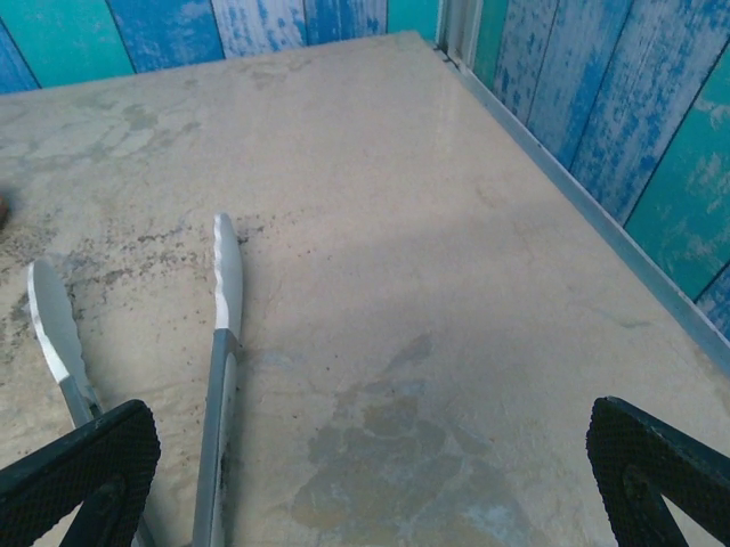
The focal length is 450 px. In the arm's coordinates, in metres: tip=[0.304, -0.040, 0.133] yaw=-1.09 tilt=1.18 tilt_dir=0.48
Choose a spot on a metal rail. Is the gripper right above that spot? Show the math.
Metal rail: pixel (570, 194)
Where the gripper would land: (373, 534)
Gap right in the picture ≈ 0.152 m
Gap up in the picture ≈ 0.230 m
Picture right, in the arm's axes = (cos(yaw), sin(yaw)) = (cos(-1.09), sin(-1.09)) = (0.462, -0.887)
Picture up, in the arm's axes = (-sin(yaw), cos(yaw)) = (0.887, 0.462)
Move = gap right · picture right + gap up · picture up = 0.152 · (0.462, -0.887) + 0.230 · (0.887, 0.462) = (0.274, -0.029) m
Target = tip + move = (0.304, -0.040) + (0.274, -0.029) = (0.578, -0.069) m
Length of the move = √(0.274² + (-0.029)²) = 0.276 m
Lined up (within 0.02 m)? 0.276 ≥ 0.02, so no
